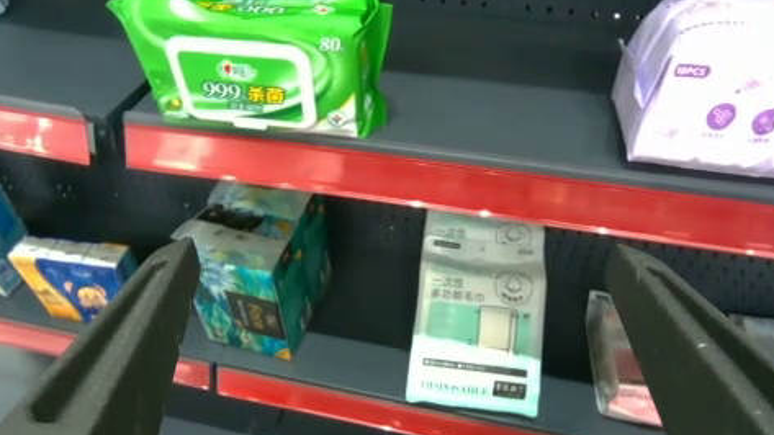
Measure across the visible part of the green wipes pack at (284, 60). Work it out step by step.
Actual size: about 19.1 cm
Edges: (136, 56), (382, 63)
Size in the image = sqrt((382 - 136)^2 + (63 - 56)^2) = 246 px
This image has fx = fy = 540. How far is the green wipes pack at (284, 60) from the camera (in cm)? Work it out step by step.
Depth = focal length * actual size / size in the image = 540 * 19.1 / 246 = 41.9 cm
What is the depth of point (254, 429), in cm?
102.2
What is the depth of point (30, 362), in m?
1.086
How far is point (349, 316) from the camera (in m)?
0.802
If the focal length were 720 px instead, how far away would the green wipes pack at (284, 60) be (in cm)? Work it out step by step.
Depth = focal length * actual size / size in the image = 720 * 19.1 / 246 = 55.9 cm
